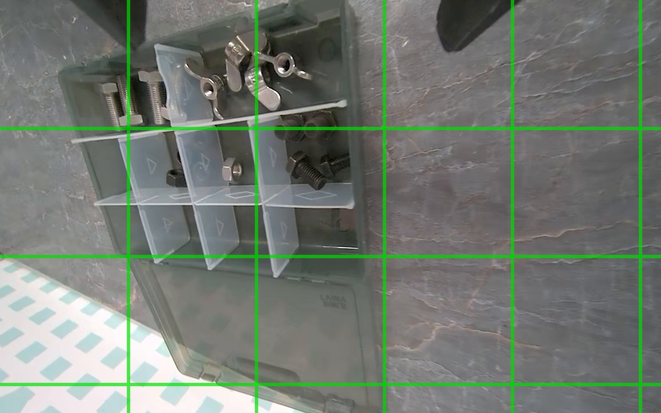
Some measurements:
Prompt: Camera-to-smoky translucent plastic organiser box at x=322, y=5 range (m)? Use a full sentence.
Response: From the viewpoint of this photo, the smoky translucent plastic organiser box at x=322, y=5 is 0.20 metres away.

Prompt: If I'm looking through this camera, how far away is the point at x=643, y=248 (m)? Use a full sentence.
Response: Looking through the camera, the point at x=643, y=248 is about 0.23 metres away.

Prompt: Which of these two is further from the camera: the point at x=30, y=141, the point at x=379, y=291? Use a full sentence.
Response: As for the point at x=30, y=141 and the point at x=379, y=291, the farther away is the point at x=30, y=141.

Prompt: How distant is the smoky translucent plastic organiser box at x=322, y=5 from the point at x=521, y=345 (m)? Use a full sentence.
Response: The smoky translucent plastic organiser box at x=322, y=5 lies at a distance from the point at x=521, y=345 of about 0.30 metres.

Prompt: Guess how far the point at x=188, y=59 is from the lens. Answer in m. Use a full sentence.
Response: Looking through the camera, the point at x=188, y=59 is about 0.24 metres away.

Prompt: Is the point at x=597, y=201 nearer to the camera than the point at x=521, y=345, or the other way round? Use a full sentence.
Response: The nearer to the camera, of the point at x=521, y=345 and the point at x=597, y=201, is the point at x=597, y=201.

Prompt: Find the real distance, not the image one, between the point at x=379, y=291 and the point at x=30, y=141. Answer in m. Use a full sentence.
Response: The 3D distance between the point at x=379, y=291 and the point at x=30, y=141 comes to 0.52 metres.

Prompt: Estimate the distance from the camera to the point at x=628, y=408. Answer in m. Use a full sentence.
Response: In camera coordinates, the point at x=628, y=408 has a depth of 0.27 metres.

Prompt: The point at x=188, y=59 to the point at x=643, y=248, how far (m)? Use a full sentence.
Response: The distance from the point at x=188, y=59 to the point at x=643, y=248 is 0.36 metres.

